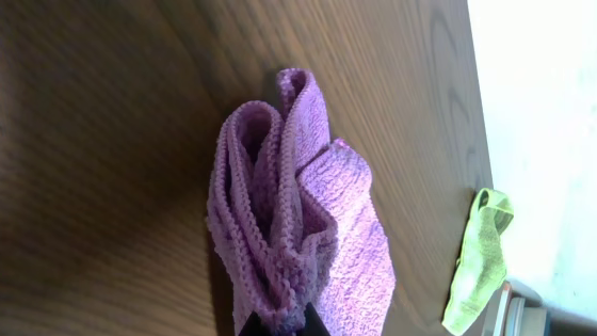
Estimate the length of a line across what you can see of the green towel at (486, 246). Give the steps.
True size ~ 23.2 cm
Opposite edges: (466, 329), (500, 192)
Size in pixels = sqrt((500 - 466)**2 + (329 - 192)**2) = 141 px
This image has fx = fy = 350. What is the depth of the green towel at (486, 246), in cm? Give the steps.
Distance from the camera = focal length * true size / size in pixels = 350 * 23.2 / 141 = 57.6 cm
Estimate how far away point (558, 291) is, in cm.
102.6
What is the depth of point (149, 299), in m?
0.136
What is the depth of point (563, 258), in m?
0.861
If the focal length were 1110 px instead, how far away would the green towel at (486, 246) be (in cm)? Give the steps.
Distance from the camera = focal length * true size / size in pixels = 1110 * 23.2 / 141 = 182.6 cm
